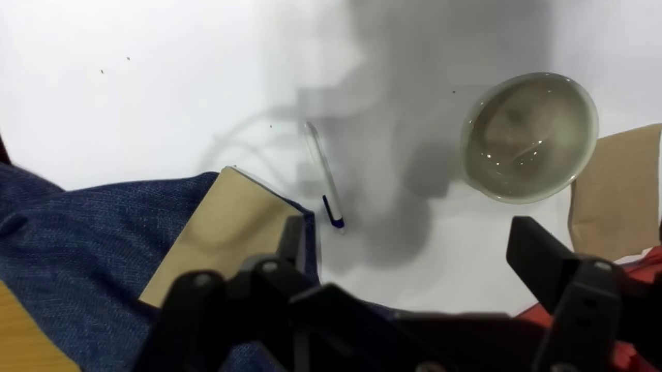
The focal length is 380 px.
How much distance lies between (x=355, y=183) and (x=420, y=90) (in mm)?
126

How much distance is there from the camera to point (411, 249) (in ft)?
1.55

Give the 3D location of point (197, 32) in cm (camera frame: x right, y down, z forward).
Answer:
(-13.4, -15.4, 37.5)

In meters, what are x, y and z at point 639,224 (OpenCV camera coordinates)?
(0.381, 0.046, 0.473)

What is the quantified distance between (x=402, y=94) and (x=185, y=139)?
239mm

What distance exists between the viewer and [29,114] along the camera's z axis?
39.5 centimetres

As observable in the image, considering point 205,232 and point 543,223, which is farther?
point 543,223

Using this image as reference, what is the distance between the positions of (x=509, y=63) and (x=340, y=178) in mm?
217

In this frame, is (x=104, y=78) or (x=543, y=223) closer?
(x=104, y=78)

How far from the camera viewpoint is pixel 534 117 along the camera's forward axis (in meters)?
0.40

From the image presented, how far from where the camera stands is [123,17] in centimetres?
36.6

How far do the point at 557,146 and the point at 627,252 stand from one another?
21.1cm

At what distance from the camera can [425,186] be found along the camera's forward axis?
44.5 cm

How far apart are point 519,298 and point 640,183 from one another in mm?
200

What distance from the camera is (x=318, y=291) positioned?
9.6 cm

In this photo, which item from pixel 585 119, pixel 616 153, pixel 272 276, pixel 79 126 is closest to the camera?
pixel 272 276

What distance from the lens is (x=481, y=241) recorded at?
473 millimetres

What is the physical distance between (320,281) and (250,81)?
0.26 m

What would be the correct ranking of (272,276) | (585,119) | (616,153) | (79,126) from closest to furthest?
1. (272,276)
2. (585,119)
3. (79,126)
4. (616,153)

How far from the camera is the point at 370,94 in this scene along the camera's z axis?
1.332ft

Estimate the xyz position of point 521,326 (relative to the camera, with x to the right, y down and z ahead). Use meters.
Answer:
(0.046, 0.034, 0.093)

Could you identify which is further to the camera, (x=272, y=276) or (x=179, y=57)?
(x=179, y=57)

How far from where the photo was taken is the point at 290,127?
1.360 ft
